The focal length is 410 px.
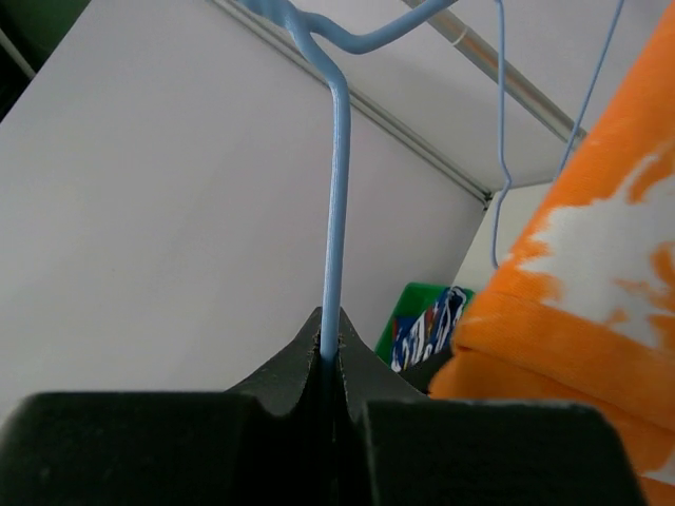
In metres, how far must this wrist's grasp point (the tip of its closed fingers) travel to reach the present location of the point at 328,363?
0.055

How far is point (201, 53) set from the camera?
2.707 ft

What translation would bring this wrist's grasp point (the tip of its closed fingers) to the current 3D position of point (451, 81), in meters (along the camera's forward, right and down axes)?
(0.593, 0.211, -0.336)

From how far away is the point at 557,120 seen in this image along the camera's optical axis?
0.436 m

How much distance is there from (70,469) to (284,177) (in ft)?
2.904

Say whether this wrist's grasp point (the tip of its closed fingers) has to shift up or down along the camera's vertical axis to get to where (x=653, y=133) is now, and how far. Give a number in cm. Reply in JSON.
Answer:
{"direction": "up", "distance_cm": 6.0}

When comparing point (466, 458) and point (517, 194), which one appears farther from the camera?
point (517, 194)

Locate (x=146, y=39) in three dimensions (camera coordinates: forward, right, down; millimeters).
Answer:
(790, -370, -420)

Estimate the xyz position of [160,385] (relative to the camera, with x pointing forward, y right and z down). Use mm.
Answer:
(814, -350, 255)

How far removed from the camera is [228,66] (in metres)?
0.843

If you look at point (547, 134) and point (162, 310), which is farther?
point (162, 310)

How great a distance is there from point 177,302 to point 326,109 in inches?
20.52

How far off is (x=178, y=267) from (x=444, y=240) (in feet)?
2.048

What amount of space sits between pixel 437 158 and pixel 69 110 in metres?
0.773

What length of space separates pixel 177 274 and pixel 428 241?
0.582 metres

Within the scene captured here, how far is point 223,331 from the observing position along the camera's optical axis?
0.853 m

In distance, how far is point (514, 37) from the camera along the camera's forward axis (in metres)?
0.596

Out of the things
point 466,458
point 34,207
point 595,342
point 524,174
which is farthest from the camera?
point 524,174

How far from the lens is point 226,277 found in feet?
2.798

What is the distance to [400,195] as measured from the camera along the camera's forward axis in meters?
0.988

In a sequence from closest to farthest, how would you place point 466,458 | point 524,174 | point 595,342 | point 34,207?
1. point 466,458
2. point 595,342
3. point 34,207
4. point 524,174

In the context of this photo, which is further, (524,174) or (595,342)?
(524,174)

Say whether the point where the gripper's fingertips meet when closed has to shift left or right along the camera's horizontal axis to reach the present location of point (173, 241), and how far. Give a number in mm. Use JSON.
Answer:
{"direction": "left", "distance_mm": 321}

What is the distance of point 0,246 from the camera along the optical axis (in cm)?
71.7

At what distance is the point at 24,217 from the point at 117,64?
1.081 feet

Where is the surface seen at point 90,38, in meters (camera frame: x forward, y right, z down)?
(0.758, -0.459, -0.405)

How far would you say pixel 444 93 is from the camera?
78.2cm
